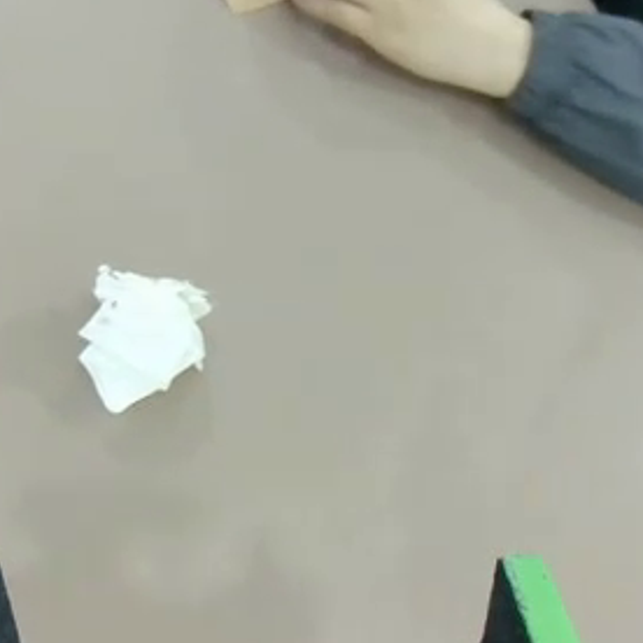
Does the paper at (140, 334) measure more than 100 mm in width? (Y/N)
N.
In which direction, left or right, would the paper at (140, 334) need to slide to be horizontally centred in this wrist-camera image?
right
